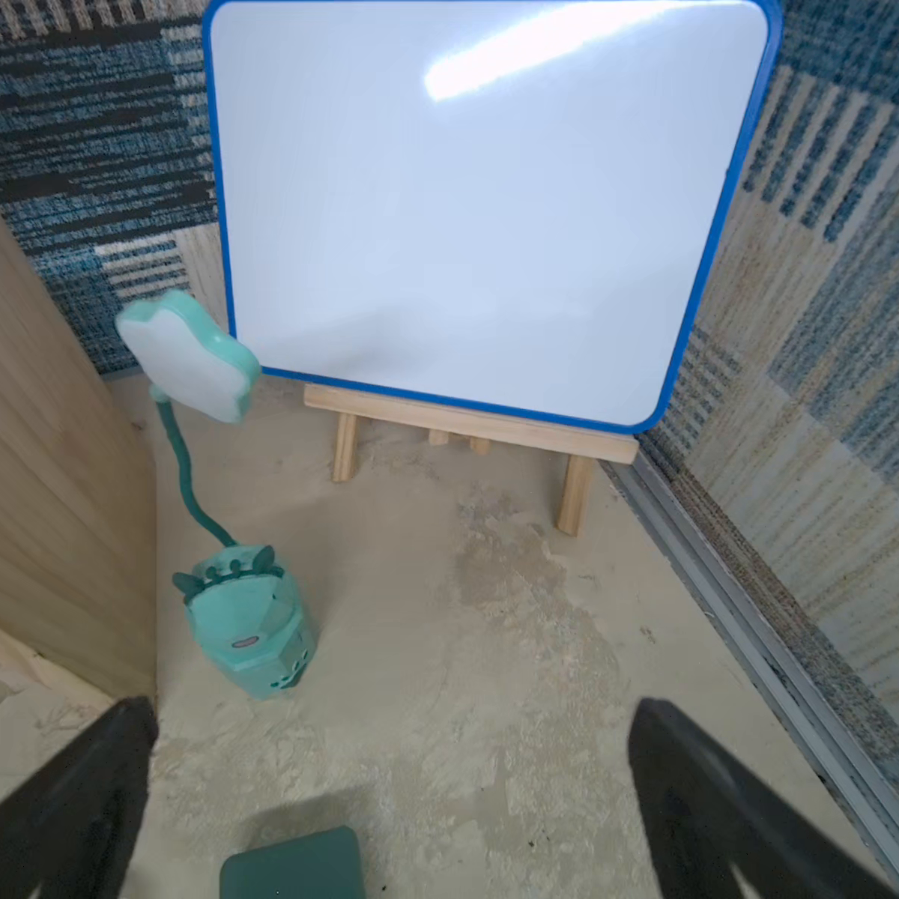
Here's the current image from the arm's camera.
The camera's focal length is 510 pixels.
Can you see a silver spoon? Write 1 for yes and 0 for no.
0

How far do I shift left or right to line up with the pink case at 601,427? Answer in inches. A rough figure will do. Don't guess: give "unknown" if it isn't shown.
unknown

Point to the dark green case, then give the depth in inches. Don't guess: give "unknown" if it isn't shown.
295,864, 10 inches

